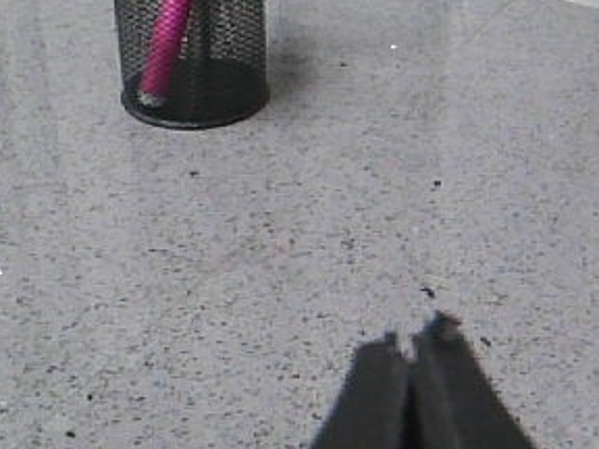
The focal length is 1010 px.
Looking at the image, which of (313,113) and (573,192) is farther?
(313,113)

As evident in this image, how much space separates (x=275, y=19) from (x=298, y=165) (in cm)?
18.4

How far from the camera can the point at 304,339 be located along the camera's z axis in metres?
0.415

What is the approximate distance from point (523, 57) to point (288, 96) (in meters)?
0.155

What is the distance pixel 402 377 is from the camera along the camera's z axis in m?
0.101

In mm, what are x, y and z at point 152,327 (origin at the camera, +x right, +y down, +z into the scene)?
(-58, 41, 424)

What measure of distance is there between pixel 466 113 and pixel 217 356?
0.759ft

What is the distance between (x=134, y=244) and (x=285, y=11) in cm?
26.8

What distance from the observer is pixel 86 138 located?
0.548m

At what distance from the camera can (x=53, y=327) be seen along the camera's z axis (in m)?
0.425

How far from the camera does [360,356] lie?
11.0 centimetres

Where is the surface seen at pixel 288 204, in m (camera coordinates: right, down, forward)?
(-0.005, -0.010, 0.494)

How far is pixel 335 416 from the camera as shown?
95mm

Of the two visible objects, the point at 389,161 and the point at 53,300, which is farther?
the point at 389,161

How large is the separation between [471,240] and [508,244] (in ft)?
0.057

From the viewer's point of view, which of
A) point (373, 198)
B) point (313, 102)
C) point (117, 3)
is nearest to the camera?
point (373, 198)

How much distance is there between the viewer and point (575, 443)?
366mm

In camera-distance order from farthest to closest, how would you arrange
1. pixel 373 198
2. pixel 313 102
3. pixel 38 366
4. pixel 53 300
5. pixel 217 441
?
pixel 313 102, pixel 373 198, pixel 53 300, pixel 38 366, pixel 217 441

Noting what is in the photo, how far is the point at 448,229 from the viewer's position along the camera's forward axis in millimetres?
474

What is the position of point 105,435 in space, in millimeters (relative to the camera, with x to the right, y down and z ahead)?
(-67, 73, 377)

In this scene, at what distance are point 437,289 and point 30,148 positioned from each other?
0.754 ft

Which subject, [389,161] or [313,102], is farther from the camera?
[313,102]

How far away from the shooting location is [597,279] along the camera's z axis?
0.441m
